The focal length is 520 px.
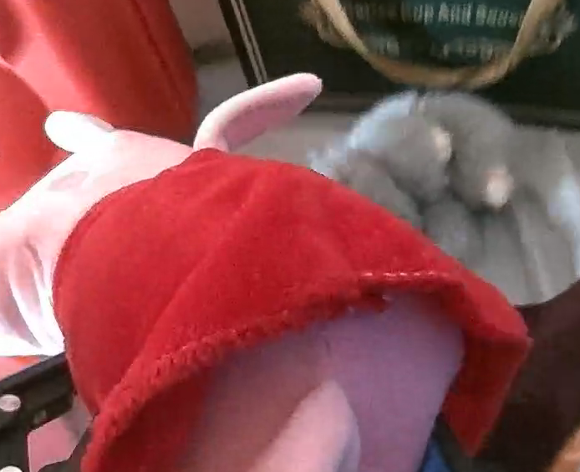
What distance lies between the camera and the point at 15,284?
0.460 feet

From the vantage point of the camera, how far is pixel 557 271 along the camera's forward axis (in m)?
0.23

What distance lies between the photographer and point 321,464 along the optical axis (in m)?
0.08

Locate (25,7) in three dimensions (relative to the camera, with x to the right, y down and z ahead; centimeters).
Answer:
(-12.1, -10.9, 20.1)

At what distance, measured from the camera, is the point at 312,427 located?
0.08 meters

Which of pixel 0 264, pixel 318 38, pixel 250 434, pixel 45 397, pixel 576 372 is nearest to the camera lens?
pixel 250 434

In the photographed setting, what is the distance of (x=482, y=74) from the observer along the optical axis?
11.05 inches

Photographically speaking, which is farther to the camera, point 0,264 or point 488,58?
point 488,58

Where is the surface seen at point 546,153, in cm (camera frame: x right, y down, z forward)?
(15.3, -5.1, 27.8)

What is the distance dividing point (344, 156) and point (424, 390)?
15.8cm

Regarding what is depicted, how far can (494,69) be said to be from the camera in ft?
0.91

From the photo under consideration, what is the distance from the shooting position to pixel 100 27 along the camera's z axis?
23.7cm

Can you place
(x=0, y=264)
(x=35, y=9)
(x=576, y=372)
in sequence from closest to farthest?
1. (x=0, y=264)
2. (x=576, y=372)
3. (x=35, y=9)

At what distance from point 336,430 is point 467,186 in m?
0.17

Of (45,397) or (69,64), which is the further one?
(69,64)

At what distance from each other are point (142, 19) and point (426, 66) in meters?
0.17

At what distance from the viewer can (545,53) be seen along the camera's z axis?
26.1 cm

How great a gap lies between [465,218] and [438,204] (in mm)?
17

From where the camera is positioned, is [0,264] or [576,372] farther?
[576,372]

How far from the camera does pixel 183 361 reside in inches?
2.70

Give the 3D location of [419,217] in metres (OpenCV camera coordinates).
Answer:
(0.060, -0.009, 0.233)

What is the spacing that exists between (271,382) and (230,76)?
1.059 ft

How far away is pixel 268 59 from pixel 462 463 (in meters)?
0.29
